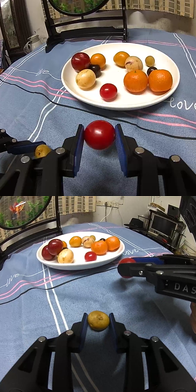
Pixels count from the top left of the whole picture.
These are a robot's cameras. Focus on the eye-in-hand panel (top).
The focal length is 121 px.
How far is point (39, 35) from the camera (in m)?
1.311
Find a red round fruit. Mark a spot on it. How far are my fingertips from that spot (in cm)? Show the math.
Where the fingertips would meet: at (101, 130), depth ≈ 12.9 cm
Red round fruit: at (99, 134), depth ≈ 10.8 cm
Ahead = object depth − fingertip depth = 10.8 − 12.9 = -2.1 cm
Right of the fingertips ≈ -0.2 cm
Down from the fingertips ≈ -0.2 cm
Total distance = √(ahead² + right² + down²) = √((-2.1)² + (-0.2)² + (-0.2)²) = 2.1 cm
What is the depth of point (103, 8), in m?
0.766
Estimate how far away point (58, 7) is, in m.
0.390
